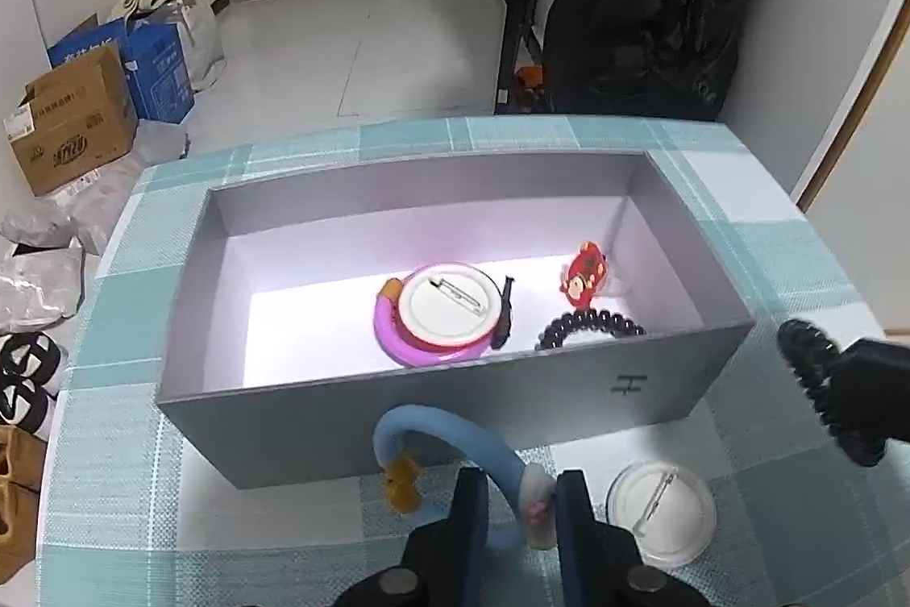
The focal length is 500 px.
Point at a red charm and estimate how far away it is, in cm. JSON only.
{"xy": [581, 284], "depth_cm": 21.5}
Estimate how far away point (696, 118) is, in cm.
43.5
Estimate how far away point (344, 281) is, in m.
0.213
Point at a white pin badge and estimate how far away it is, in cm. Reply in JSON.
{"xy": [662, 512], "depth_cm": 17.0}
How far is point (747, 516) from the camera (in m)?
0.173
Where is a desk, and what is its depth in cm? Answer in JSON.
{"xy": [230, 541], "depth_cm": 14.6}
